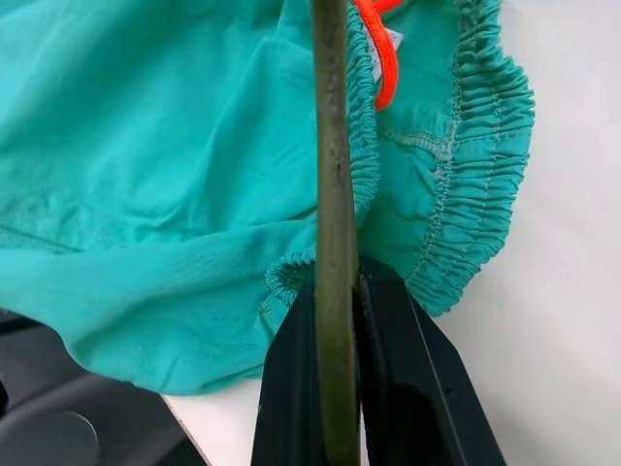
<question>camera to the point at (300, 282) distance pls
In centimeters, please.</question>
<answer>10.8 centimeters.</answer>
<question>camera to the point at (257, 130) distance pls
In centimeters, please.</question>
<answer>13.2 centimeters.</answer>
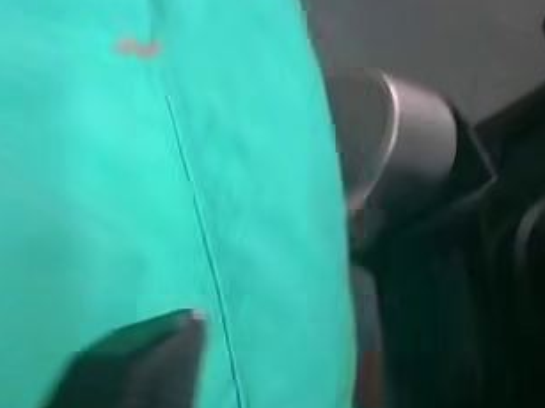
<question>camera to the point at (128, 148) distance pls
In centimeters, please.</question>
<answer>16.2 centimeters.</answer>
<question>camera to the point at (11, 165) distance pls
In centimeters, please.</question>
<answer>14.6 centimeters.</answer>
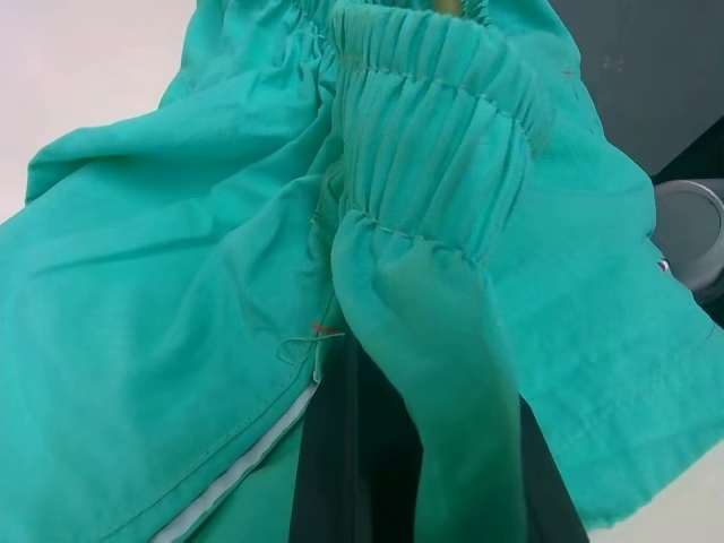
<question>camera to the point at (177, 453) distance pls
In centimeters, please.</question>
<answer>8.8 centimeters.</answer>
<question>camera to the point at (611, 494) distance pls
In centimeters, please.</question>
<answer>8.7 centimeters.</answer>
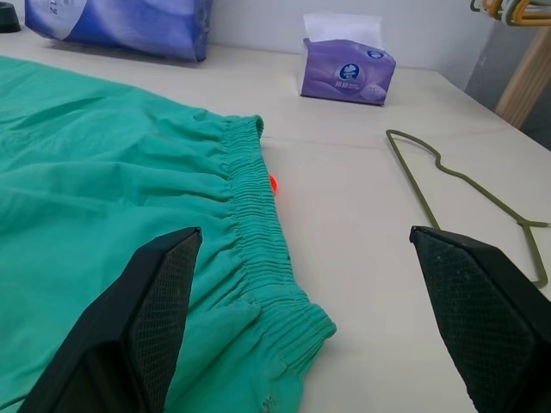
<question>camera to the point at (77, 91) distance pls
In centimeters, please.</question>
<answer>34.4 centimeters.</answer>
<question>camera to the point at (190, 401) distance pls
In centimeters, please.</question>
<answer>12.5 centimeters.</answer>
